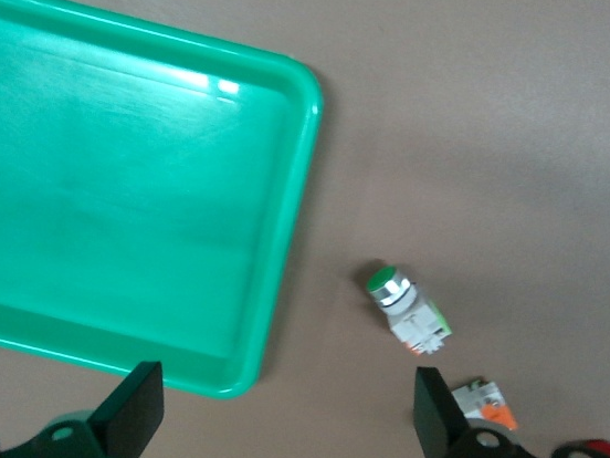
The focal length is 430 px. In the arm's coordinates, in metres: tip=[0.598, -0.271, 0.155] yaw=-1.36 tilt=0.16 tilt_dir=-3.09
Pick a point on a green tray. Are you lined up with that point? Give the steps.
Green tray: pixel (134, 152)
Spot straight below the gripper: (307, 262)
Error right in the image ~ -0.118 m
Error up in the image ~ 0.083 m
Image right, in the arm's axes = (cos(yaw), sin(yaw)) = (cos(-1.36), sin(-1.36)) = (0.209, -0.978)
Image up, in the arm's axes = (-sin(yaw), cos(yaw)) = (0.978, 0.209)
Move = error right * image right + error up * image up = -0.118 * (0.209, -0.978) + 0.083 * (0.978, 0.209) = (0.057, 0.133) m
New position = tip + move = (0.598, -0.271) + (0.057, 0.133) = (0.655, -0.138) m
Distance to move = sqrt(0.057**2 + 0.133**2) = 0.145 m
Lined up (within 0.02 m)? 0.145 >= 0.02, so no
